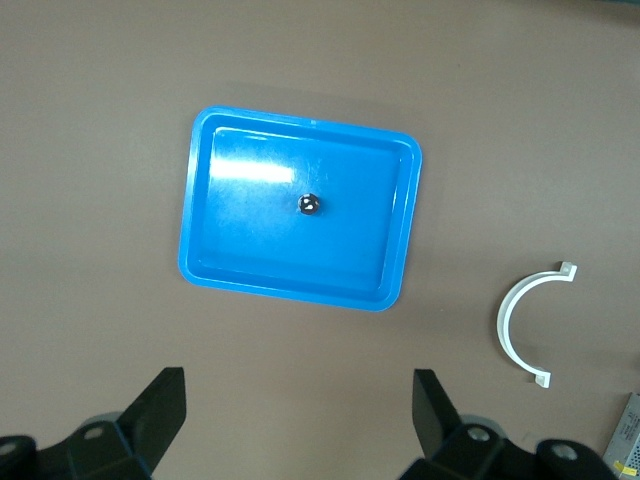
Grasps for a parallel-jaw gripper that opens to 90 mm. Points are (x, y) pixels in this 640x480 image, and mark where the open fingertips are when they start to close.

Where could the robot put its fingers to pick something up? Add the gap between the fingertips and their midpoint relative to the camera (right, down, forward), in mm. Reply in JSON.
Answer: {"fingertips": [[484, 311], [515, 323]], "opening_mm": 53, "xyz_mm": [278, 115, 606]}

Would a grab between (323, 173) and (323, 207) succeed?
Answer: No

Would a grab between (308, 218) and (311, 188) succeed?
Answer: Yes

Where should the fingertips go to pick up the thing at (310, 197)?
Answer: [[308, 187], [309, 220]]

